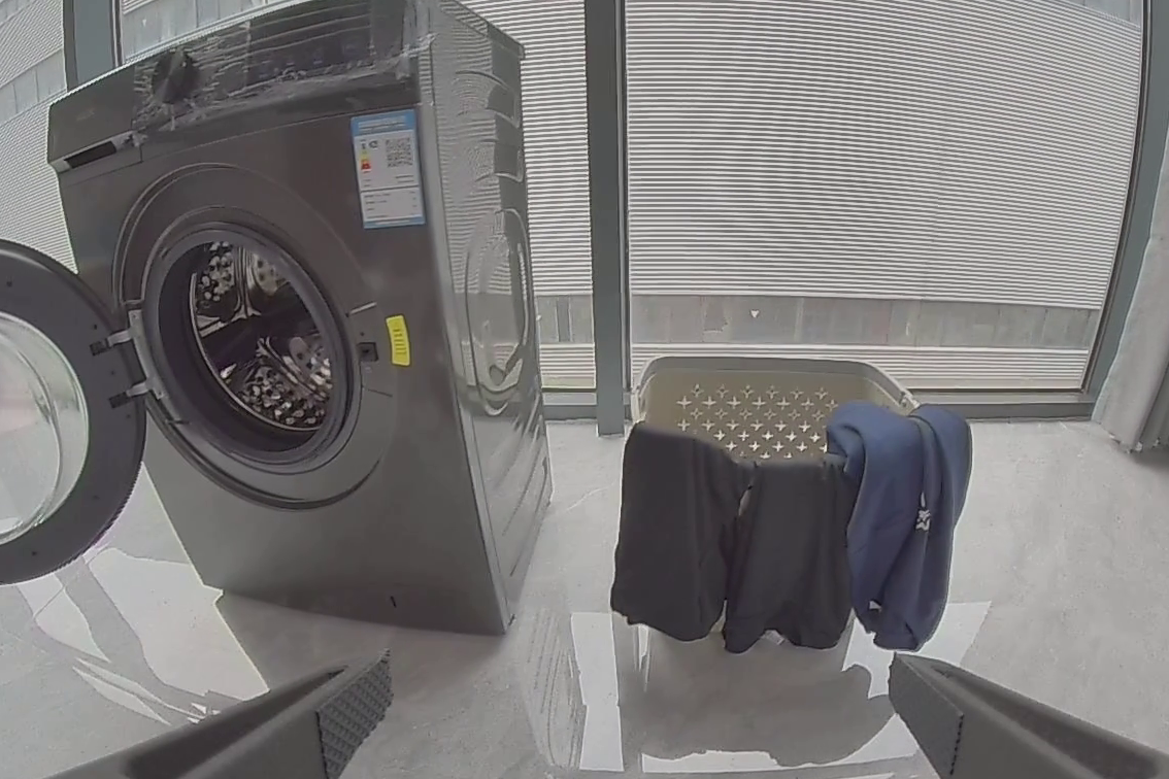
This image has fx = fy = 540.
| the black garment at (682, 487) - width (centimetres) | 13.9 |
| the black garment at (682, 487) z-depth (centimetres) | 60.2 |
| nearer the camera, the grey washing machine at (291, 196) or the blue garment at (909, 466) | grey washing machine |
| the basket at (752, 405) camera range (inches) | 33.5 |
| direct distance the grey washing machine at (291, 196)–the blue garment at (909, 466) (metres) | 0.729 |
